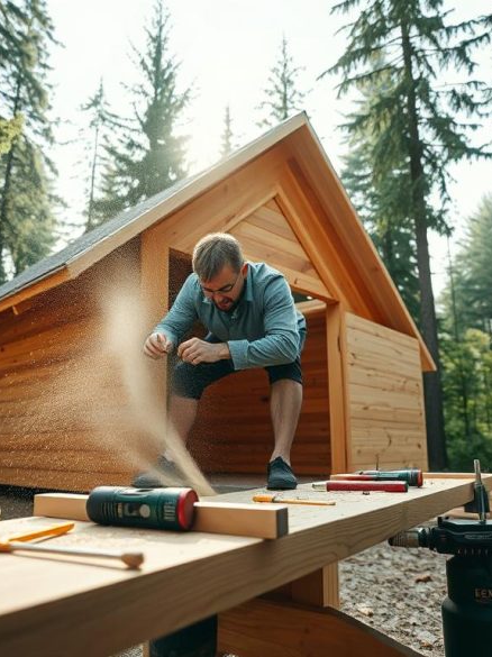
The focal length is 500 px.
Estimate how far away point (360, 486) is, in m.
1.965
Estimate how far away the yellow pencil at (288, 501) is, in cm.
162.4
